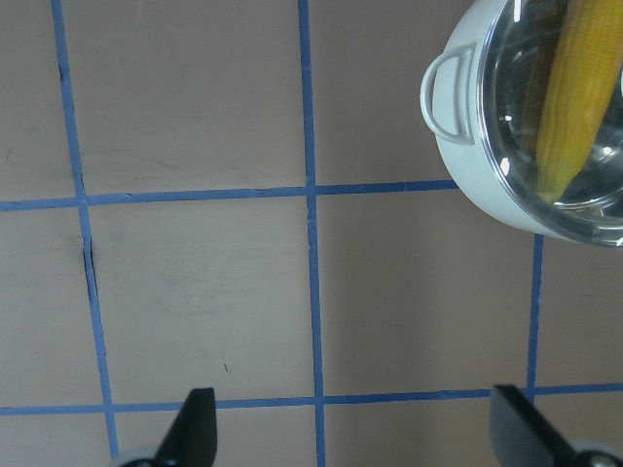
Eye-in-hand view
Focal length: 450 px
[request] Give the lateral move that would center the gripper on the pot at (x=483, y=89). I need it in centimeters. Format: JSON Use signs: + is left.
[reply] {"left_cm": -10.9}
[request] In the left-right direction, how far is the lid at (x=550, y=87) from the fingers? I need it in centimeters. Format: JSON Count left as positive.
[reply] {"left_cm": -18.9}
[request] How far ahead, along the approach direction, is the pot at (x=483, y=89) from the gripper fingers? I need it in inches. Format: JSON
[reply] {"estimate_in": 7.0}
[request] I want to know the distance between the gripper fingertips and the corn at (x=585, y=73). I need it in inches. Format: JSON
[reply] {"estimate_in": 13.5}
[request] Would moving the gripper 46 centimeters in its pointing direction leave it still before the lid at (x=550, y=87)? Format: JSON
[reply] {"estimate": false}
